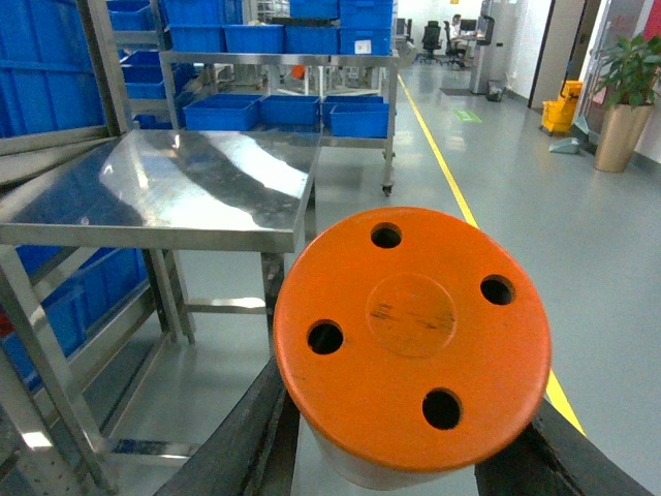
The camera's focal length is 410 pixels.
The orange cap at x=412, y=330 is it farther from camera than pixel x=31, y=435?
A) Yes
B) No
B
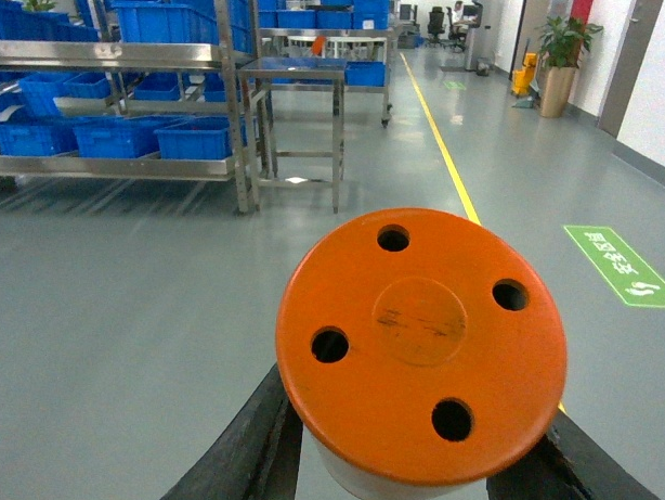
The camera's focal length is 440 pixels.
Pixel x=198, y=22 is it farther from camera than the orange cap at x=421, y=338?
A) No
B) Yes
B
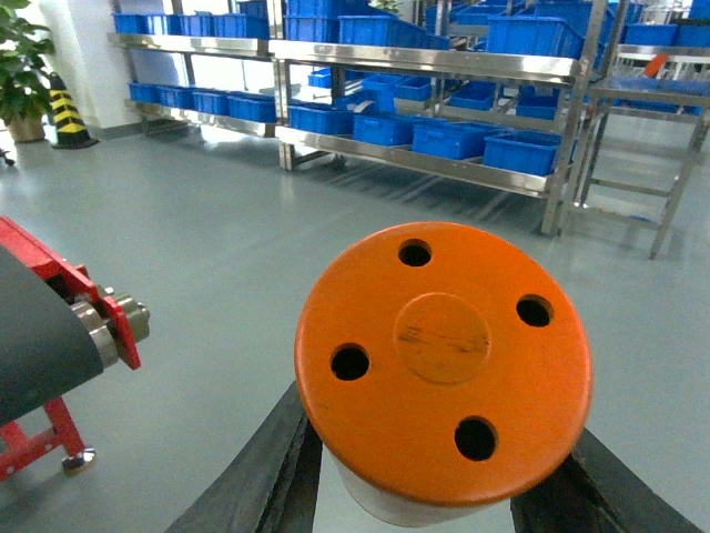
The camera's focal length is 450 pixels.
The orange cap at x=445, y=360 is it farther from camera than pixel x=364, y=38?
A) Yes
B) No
B
